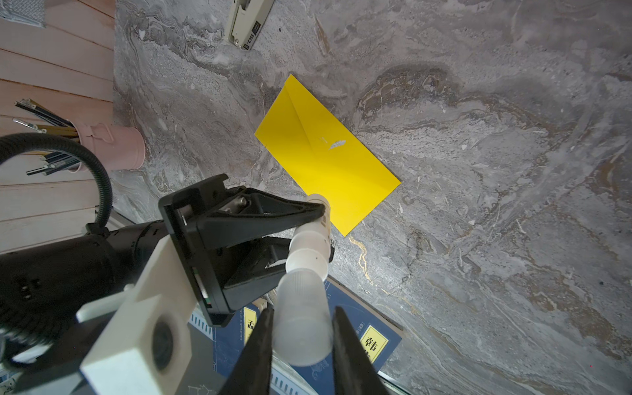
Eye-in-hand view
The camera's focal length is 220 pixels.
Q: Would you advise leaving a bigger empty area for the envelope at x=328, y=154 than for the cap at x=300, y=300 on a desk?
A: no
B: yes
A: B
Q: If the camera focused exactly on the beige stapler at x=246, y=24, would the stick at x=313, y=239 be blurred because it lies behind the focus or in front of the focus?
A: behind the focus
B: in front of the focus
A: B
